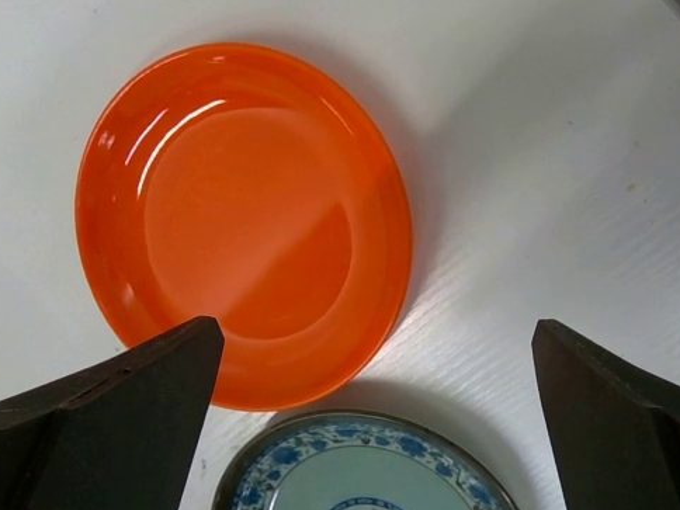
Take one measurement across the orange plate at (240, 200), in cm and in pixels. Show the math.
Physical size: about 14.6 cm
Edge pixels: (97, 123), (394, 322)
Size in the image = sqrt((394 - 97)^2 + (322 - 123)^2) = 358 px
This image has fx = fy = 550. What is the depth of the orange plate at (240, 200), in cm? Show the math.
Distance = focal length * physical size / size in the image = 550 * 14.6 / 358 = 22.4 cm
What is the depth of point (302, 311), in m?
0.234
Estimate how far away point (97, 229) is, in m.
0.239
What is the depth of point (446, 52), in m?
0.207
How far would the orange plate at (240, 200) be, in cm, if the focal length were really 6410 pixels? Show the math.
Distance = focal length * physical size / size in the image = 6410 * 14.6 / 358 = 261.4 cm
